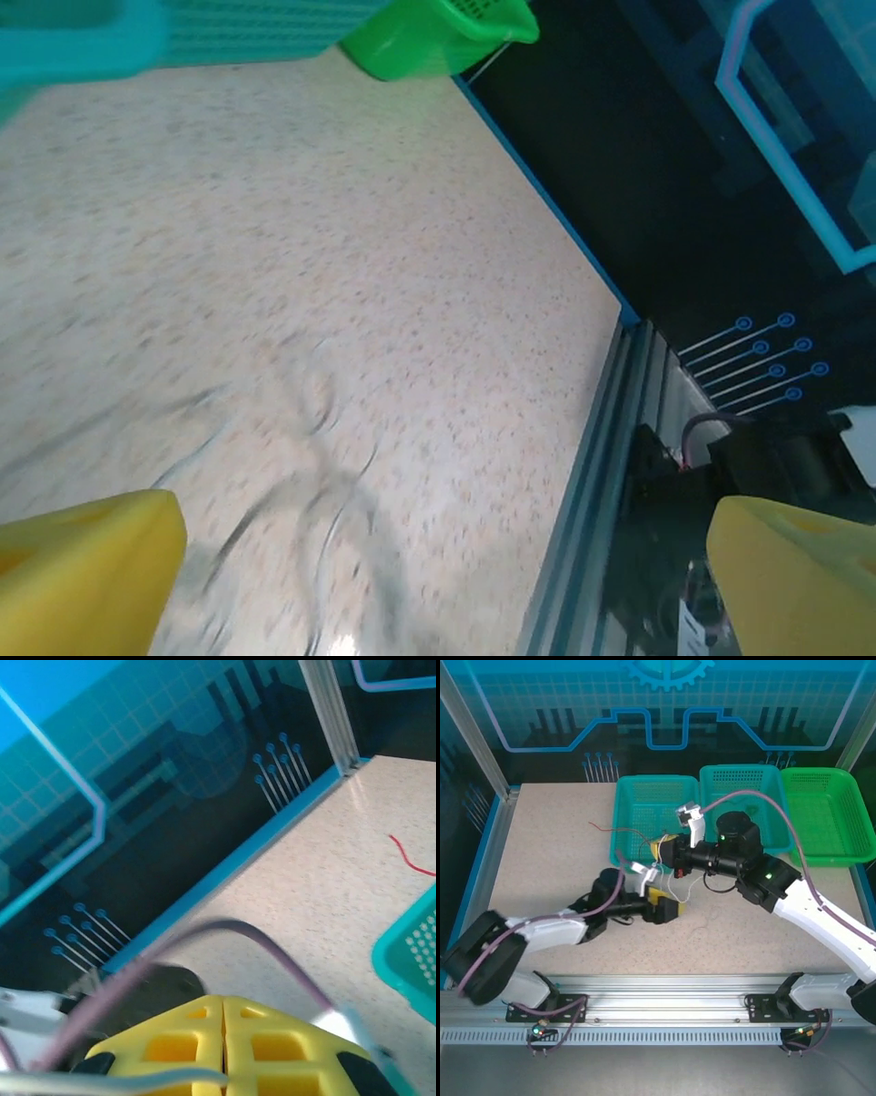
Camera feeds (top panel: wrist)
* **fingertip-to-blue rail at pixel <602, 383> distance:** 431 millimeters.
